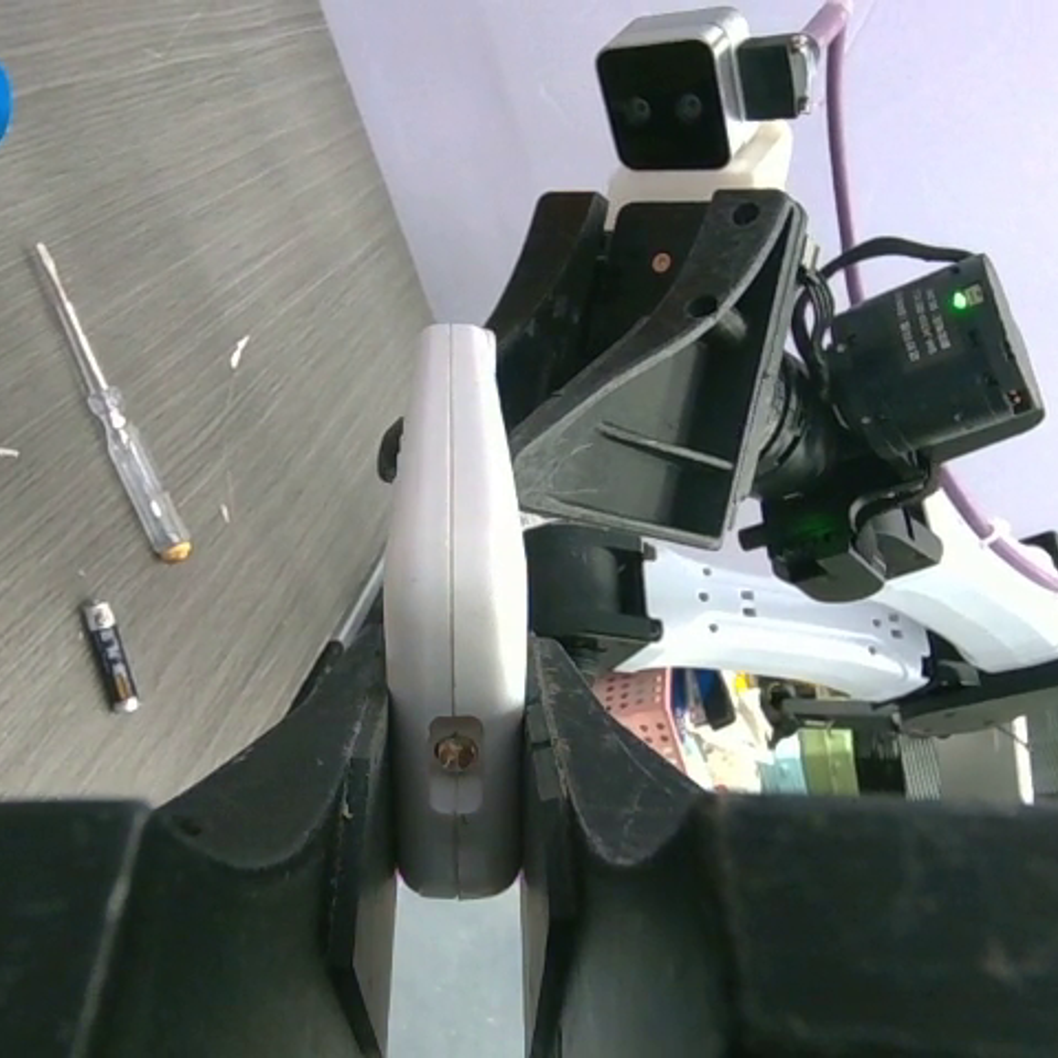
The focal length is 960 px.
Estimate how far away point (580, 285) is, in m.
0.290
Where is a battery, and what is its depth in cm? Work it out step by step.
Location: (98, 616)
Edge pixels: (94, 602), (127, 710)
Span in pixels = sqrt((127 - 94)^2 + (710 - 602)^2) = 113 px
Physical span: about 4.2 cm
Depth = focal length * physical span / span in pixels = 960 * 4.2 / 113 = 35.7 cm
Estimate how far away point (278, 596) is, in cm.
47.3
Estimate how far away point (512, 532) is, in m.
0.117
